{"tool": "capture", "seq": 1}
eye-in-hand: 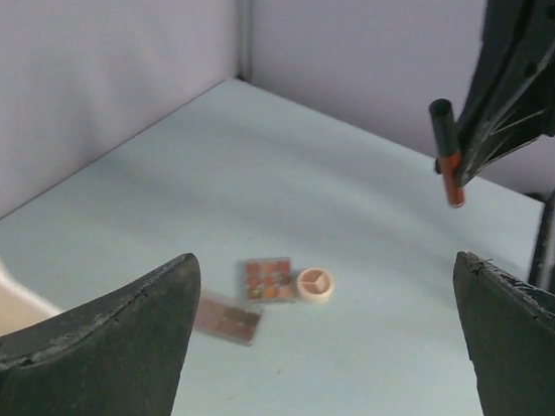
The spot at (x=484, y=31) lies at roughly 0.26 meters from the camera.
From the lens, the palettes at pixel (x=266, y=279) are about 0.60 meters away.
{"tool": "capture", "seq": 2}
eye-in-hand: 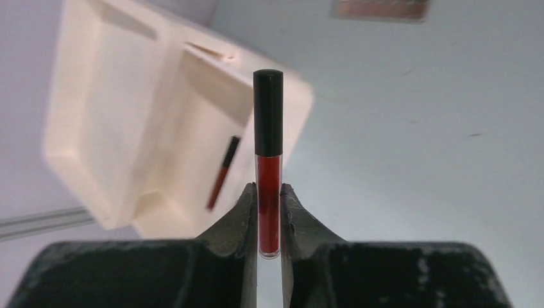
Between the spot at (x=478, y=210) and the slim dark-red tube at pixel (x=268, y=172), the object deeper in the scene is the spot at (x=478, y=210).
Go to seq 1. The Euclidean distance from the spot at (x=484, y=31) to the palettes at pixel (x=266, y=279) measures 0.42 meters.
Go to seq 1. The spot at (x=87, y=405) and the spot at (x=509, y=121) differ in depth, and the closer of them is the spot at (x=87, y=405).
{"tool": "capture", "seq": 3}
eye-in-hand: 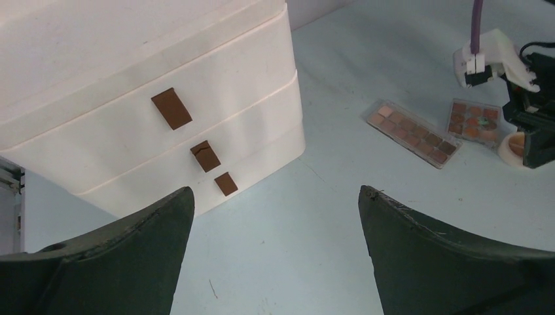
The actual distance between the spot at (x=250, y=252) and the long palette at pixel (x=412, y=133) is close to 0.29 meters.
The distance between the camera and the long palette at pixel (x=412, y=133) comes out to 0.42 meters.
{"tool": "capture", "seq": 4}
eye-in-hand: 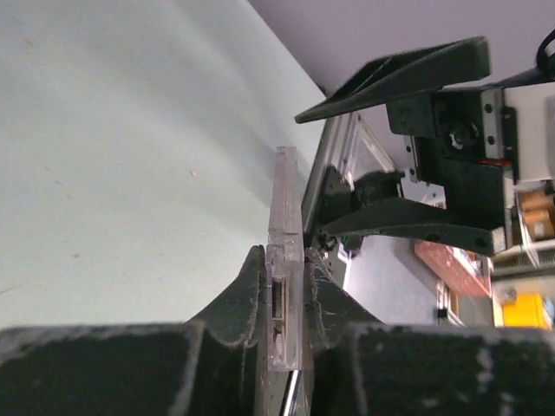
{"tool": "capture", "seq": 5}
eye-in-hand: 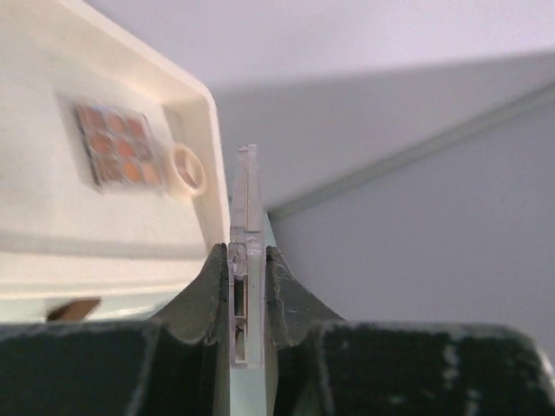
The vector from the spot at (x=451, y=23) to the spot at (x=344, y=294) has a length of 0.68 meters.
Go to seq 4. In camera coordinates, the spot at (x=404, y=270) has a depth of 0.84 meters.
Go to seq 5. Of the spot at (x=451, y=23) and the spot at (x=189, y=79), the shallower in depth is the spot at (x=189, y=79).
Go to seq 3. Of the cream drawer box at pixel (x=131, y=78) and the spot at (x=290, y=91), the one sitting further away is the spot at (x=290, y=91).
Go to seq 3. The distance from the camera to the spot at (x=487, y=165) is 0.38 meters.
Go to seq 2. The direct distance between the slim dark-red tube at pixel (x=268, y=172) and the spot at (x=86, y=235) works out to 0.67 meters.
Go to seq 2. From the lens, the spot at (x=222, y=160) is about 0.34 meters away.
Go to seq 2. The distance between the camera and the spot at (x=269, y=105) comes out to 0.11 meters.
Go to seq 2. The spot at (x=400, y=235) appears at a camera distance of 0.38 meters.
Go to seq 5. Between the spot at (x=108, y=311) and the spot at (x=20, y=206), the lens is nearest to the spot at (x=20, y=206).
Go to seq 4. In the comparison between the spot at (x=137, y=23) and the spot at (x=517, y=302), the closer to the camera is the spot at (x=137, y=23).
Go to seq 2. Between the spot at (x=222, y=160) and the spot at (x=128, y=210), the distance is 0.14 meters.
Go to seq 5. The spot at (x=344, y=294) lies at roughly 1.01 meters from the camera.
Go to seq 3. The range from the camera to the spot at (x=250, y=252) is 0.37 meters.
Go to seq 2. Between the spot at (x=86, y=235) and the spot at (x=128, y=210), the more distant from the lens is the spot at (x=86, y=235).
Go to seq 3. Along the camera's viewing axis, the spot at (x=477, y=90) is 0.45 meters out.
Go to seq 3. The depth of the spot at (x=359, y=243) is 0.35 meters.
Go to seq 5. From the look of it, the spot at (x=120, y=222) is 0.26 meters from the camera.
